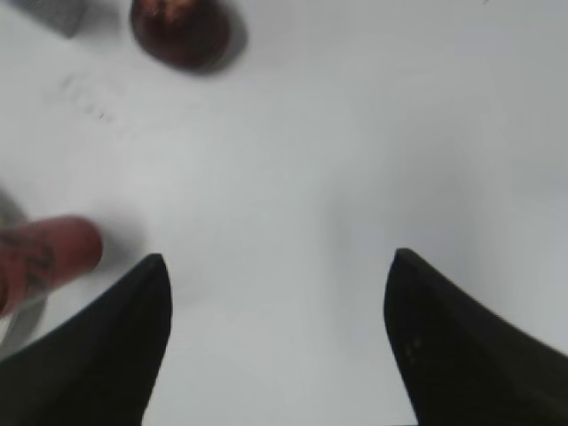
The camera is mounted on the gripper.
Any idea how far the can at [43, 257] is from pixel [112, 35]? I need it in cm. The distance is about 18.5 cm.
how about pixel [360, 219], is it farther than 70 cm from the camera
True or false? false
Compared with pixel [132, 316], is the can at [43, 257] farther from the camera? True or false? true
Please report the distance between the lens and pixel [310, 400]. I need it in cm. Around 38.0 cm.
